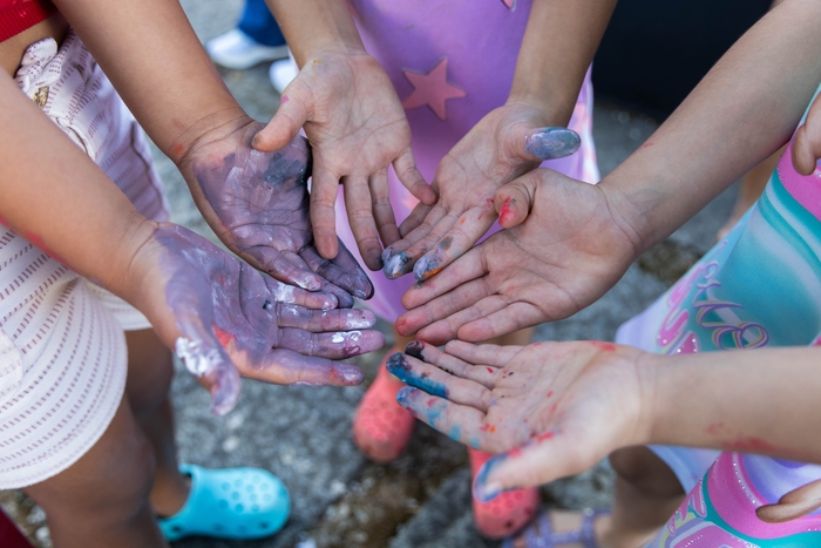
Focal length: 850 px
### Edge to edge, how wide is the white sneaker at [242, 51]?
0.2 feet

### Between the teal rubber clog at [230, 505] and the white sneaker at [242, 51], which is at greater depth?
The white sneaker

